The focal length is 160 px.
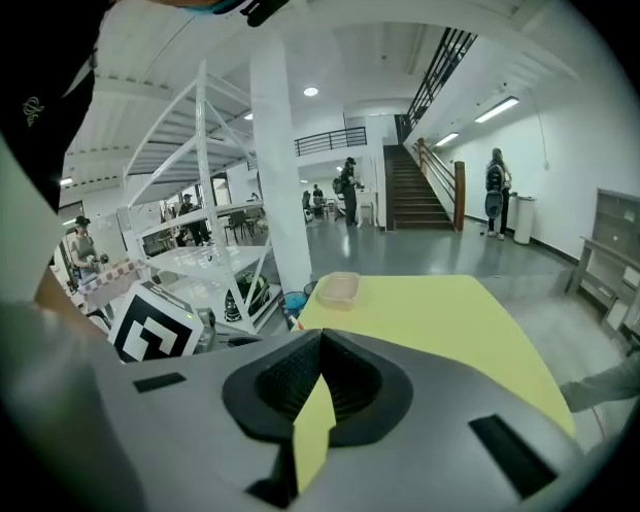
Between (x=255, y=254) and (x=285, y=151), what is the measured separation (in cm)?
85.7

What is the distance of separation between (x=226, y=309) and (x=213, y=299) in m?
0.454

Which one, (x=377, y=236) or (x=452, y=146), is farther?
(x=452, y=146)

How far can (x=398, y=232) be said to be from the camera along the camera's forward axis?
264.3 cm

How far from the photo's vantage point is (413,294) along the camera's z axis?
462 mm

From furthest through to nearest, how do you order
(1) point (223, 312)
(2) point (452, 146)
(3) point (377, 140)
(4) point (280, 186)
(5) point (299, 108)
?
(5) point (299, 108) > (2) point (452, 146) > (3) point (377, 140) > (1) point (223, 312) > (4) point (280, 186)

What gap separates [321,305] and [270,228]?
35.23 inches

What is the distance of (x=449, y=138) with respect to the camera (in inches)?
108.71

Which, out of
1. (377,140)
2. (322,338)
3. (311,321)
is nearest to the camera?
(322,338)

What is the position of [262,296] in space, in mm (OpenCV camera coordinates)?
(-494, 345, 1271)

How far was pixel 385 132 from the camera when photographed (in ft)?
18.119

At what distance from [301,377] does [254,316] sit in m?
1.297

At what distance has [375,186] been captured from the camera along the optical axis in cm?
307.6

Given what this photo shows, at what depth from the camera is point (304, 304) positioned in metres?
1.168

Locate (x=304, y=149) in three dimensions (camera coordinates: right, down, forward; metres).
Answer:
(-0.691, -4.645, 6.005)

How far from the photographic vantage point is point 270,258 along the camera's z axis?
103.00 inches

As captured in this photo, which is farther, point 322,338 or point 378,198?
point 378,198

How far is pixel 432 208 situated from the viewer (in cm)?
282.7

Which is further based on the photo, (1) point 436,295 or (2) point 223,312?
(2) point 223,312

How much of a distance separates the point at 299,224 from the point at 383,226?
2.148 m

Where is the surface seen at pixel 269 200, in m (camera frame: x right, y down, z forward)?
(-0.382, -0.419, 1.108)

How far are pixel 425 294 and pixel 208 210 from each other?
3.515 feet

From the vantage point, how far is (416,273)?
1.409 meters
